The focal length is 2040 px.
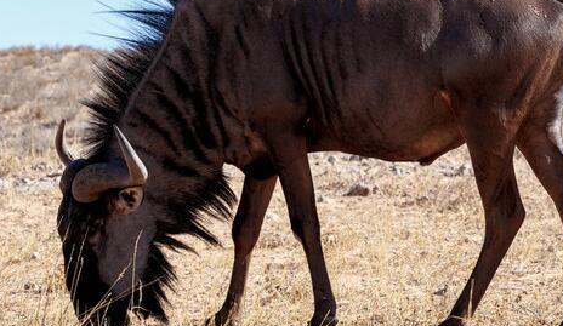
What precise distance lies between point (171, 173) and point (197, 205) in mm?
316

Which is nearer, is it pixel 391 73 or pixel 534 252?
pixel 391 73

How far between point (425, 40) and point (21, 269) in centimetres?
559

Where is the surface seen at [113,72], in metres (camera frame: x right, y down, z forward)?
(-1.13, -0.61, 13.65)

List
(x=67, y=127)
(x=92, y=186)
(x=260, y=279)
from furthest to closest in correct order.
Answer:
(x=67, y=127) > (x=260, y=279) > (x=92, y=186)

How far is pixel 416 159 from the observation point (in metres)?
12.7

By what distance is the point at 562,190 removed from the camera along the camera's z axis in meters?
12.2

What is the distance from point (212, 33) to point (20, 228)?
7202mm

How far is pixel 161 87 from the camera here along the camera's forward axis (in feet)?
42.4

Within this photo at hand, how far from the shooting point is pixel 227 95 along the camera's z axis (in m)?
12.5

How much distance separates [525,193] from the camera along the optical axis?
2242cm

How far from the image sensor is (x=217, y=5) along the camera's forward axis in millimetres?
12827

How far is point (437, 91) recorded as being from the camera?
11.8m

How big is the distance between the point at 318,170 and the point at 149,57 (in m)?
12.8

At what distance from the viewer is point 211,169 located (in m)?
13.0

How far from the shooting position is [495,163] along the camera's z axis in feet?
38.4

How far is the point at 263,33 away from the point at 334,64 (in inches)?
20.1

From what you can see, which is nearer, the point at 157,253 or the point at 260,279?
the point at 157,253

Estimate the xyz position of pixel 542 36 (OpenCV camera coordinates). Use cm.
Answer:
(150, -73, 1173)

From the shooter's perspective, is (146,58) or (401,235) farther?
(401,235)

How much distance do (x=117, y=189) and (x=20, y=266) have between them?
4.69 metres

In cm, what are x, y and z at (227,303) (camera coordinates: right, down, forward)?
(-35, 90, 1308)

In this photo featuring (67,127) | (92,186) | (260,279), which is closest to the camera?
(92,186)
